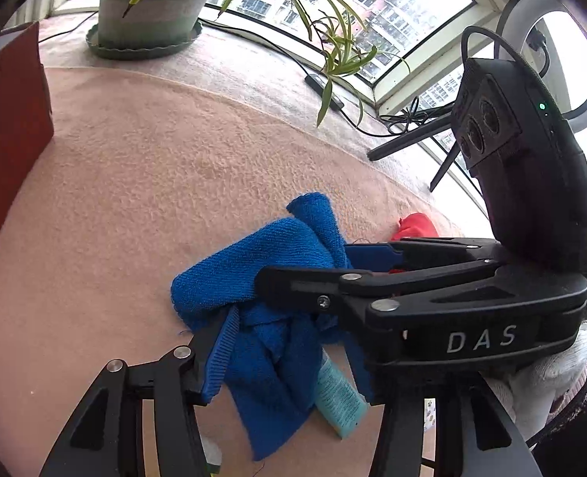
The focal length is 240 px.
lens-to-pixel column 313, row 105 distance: 28 centimetres.
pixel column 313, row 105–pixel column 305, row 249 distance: 24 centimetres.
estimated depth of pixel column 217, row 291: 11 centimetres.
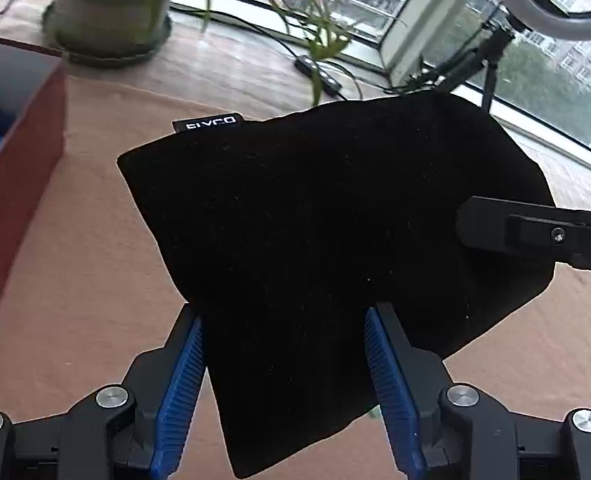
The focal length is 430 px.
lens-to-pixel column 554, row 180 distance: 68 centimetres.
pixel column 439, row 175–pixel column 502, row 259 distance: 4 centimetres.
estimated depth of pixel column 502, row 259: 15 centimetres.
